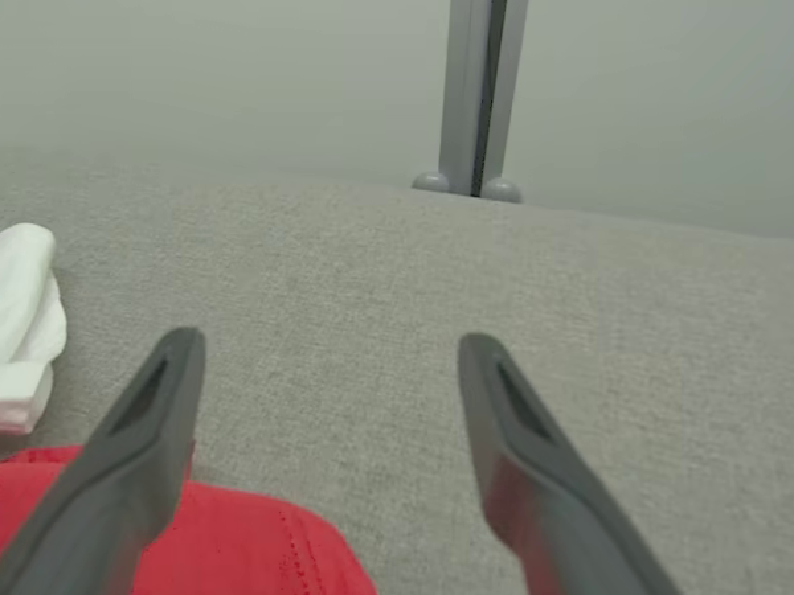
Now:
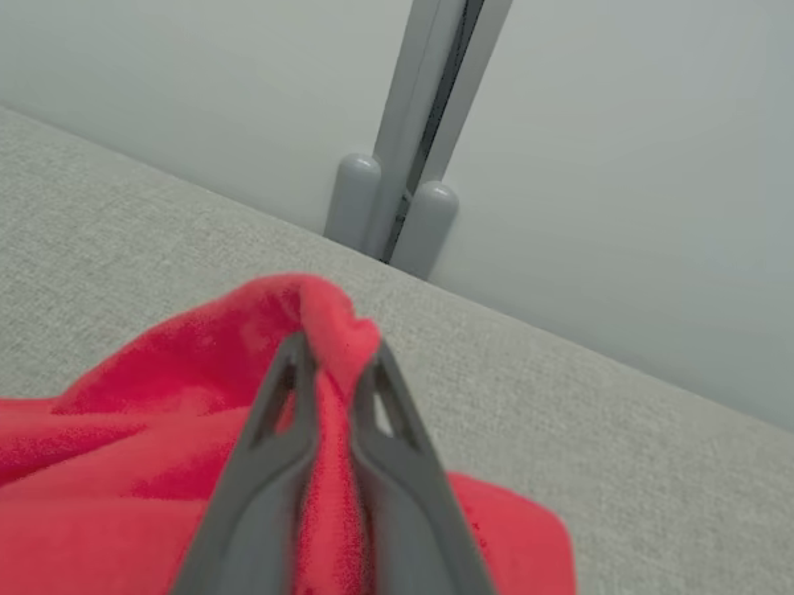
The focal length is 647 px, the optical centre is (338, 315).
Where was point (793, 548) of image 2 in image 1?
out of view
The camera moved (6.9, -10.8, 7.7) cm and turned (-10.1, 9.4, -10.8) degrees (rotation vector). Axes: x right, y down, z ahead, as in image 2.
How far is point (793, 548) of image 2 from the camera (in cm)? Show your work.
Same point in image 1: out of view, so can't triangulate
Depth: about 25.1 cm
